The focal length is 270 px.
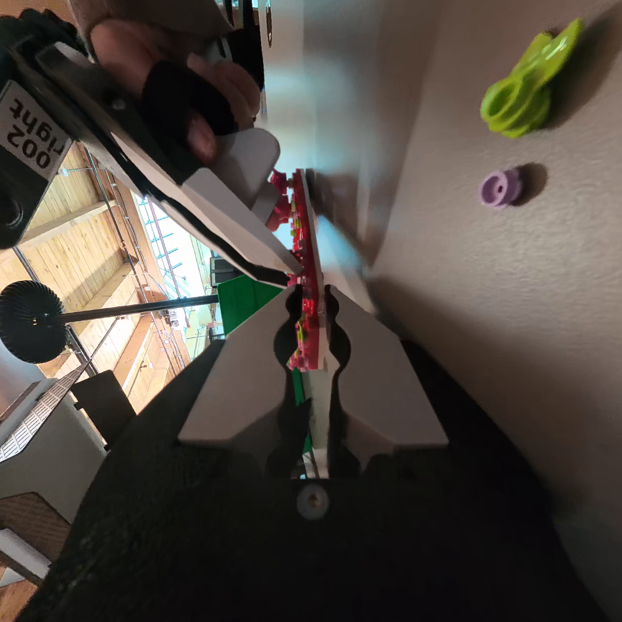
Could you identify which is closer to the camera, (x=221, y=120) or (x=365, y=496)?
(x=365, y=496)

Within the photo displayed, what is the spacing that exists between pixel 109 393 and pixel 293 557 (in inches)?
23.82

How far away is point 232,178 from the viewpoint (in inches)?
5.22

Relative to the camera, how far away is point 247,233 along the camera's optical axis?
0.128 m

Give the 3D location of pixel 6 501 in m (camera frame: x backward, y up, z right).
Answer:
(-0.302, -0.217, -0.348)

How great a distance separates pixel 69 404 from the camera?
474mm

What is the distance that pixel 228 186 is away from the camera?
0.131 meters

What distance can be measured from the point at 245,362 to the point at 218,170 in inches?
3.93

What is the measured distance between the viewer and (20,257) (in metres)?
2.660

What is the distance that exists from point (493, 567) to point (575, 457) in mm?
26

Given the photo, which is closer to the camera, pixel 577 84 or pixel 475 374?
pixel 577 84

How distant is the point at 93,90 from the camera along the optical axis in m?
0.107

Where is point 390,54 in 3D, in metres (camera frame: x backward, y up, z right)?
(-0.088, 0.083, 0.025)

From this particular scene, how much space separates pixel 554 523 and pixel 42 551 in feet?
1.934

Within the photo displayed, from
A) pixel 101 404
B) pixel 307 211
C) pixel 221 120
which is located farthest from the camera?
pixel 101 404

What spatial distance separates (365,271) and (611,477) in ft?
0.330

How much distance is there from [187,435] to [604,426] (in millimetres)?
82

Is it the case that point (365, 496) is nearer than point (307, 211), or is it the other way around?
point (365, 496)

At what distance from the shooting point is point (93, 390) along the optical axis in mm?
489

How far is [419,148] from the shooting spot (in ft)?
0.267

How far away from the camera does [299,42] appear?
18.0cm

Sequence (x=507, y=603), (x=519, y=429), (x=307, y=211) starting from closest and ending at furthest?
(x=507, y=603)
(x=519, y=429)
(x=307, y=211)

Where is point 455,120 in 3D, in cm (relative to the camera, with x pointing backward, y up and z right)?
(-6.7, 4.7, 3.5)
